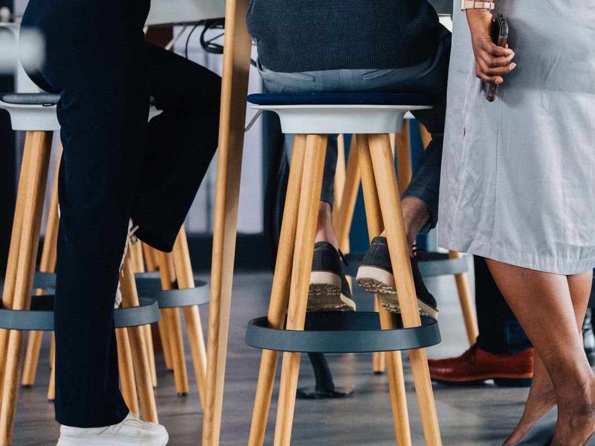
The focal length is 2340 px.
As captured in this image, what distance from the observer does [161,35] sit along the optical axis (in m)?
6.15

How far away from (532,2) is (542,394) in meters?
0.82

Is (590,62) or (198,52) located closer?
(590,62)

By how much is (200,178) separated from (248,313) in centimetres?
352

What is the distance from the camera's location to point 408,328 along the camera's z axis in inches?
160

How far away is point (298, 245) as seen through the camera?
13.7ft

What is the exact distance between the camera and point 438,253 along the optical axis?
5.90 meters

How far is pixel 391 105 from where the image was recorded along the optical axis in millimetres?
4153

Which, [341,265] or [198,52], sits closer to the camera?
[341,265]

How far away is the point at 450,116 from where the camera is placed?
4083mm

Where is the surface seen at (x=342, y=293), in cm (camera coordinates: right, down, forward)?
(9, 14, 471)

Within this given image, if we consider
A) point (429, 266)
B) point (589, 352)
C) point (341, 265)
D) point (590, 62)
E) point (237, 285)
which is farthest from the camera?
point (237, 285)

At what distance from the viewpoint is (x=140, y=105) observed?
449cm

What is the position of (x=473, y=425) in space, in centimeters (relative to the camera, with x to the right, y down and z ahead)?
(38, 44, 507)

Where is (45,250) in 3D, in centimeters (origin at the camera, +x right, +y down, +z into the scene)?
(-61, 7, 570)

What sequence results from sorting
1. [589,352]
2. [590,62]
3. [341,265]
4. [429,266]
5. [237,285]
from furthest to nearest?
[237,285], [589,352], [429,266], [341,265], [590,62]

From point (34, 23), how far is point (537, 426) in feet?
4.01

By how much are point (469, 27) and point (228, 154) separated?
31.4 inches

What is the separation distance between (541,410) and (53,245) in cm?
171

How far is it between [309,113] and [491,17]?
46 cm

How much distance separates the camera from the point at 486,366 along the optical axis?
19.7 feet

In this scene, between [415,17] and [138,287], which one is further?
[138,287]

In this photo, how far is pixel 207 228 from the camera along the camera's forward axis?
11.3 metres
